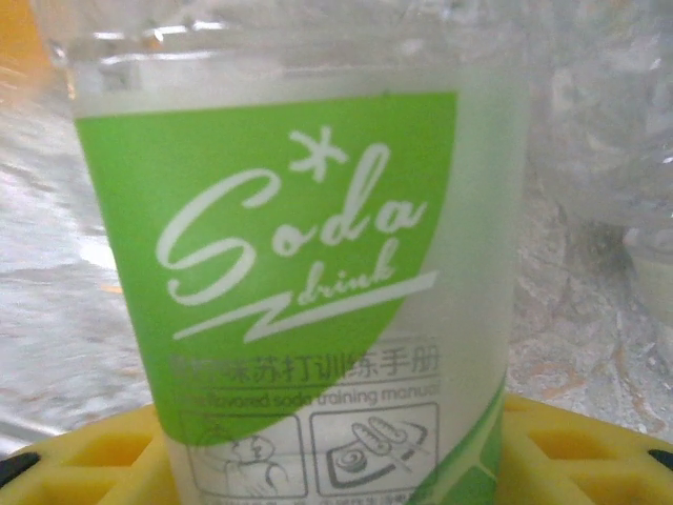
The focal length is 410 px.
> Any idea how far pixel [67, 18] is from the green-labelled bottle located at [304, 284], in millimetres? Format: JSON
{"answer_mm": 124}
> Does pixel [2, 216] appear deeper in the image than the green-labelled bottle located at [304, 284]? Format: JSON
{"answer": true}
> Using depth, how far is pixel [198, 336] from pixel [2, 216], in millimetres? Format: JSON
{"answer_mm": 127}
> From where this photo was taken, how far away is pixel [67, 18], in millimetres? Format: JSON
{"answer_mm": 119}
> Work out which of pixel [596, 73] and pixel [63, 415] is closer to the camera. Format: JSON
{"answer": "pixel [596, 73]"}
